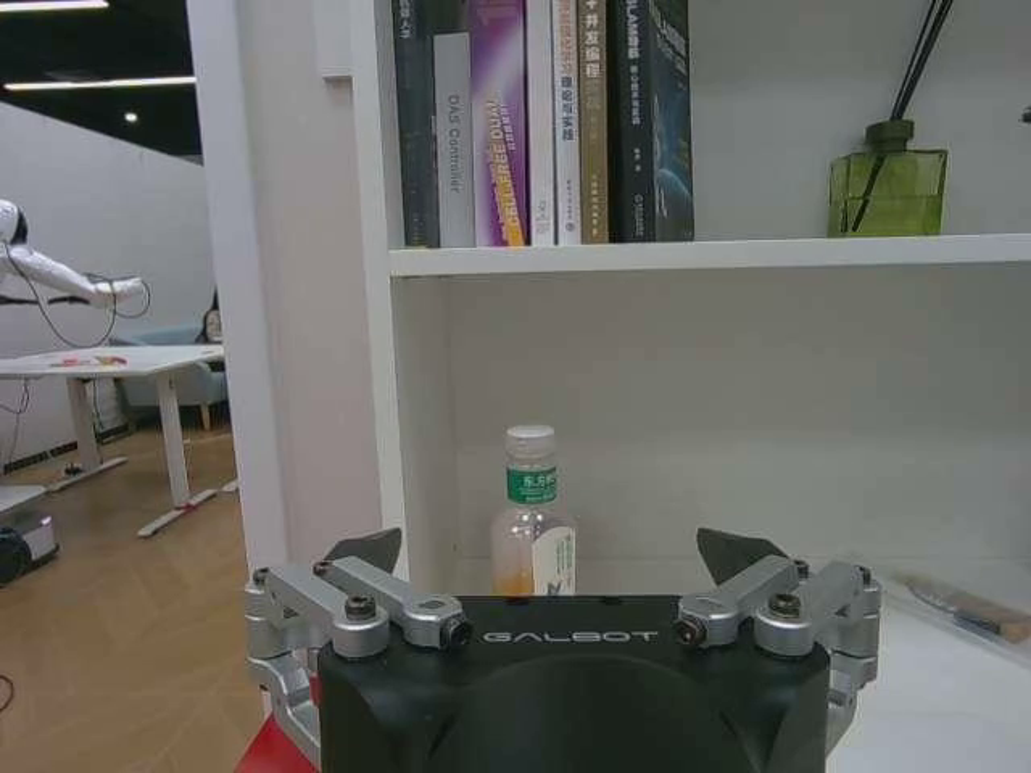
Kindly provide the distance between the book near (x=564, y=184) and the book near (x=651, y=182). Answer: 2.6 inches
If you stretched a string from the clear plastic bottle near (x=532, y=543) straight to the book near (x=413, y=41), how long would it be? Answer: 15.5 inches
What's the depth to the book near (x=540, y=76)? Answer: 18.9 inches
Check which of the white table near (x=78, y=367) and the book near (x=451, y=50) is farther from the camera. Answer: the white table
